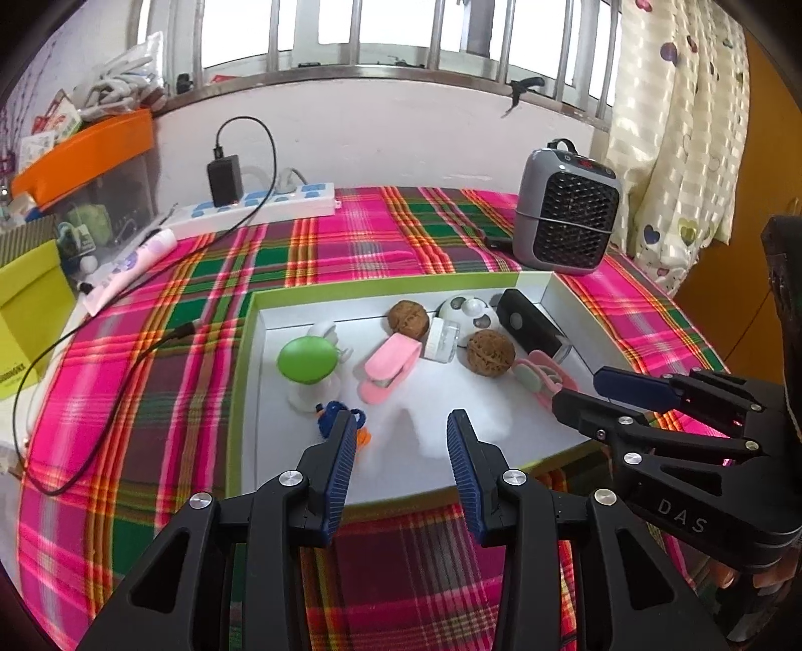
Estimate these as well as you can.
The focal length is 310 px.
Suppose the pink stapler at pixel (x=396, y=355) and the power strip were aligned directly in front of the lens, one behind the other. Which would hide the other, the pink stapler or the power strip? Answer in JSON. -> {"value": "the pink stapler"}
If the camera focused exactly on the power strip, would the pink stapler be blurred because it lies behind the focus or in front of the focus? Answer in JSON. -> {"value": "in front of the focus"}
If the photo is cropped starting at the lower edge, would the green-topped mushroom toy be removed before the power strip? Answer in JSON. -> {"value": "yes"}
